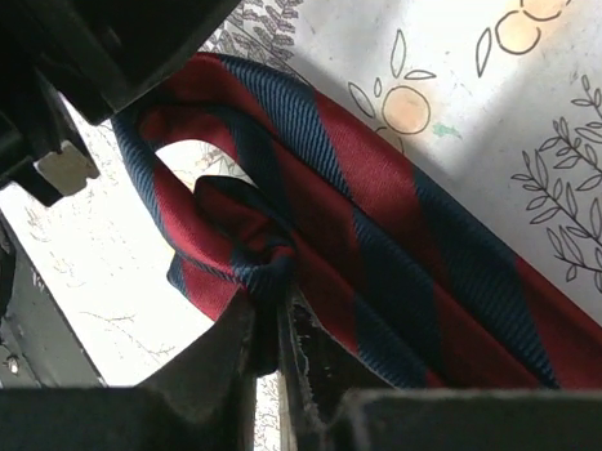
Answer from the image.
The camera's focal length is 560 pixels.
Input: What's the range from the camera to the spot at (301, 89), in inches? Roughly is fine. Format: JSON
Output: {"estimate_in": 6}
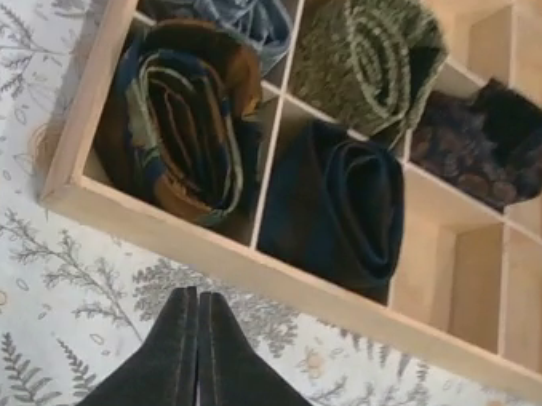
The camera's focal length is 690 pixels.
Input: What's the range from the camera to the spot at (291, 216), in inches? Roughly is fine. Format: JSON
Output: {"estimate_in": 17}
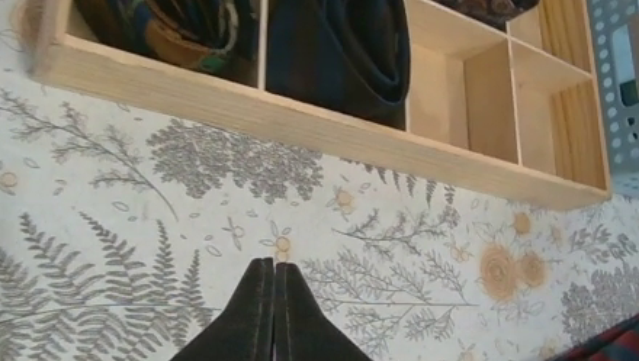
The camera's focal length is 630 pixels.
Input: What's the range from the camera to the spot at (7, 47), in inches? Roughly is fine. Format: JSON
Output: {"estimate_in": 13}
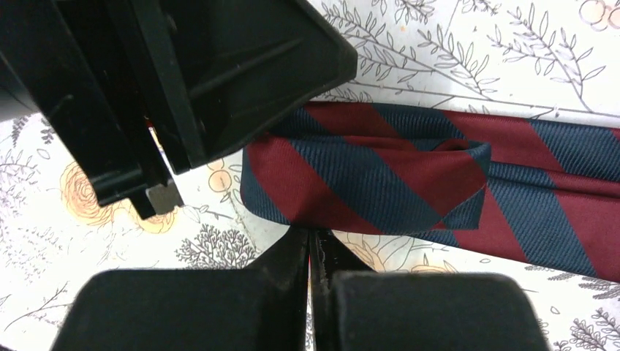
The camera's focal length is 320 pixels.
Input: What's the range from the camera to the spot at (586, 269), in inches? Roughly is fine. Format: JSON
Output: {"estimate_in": 5}
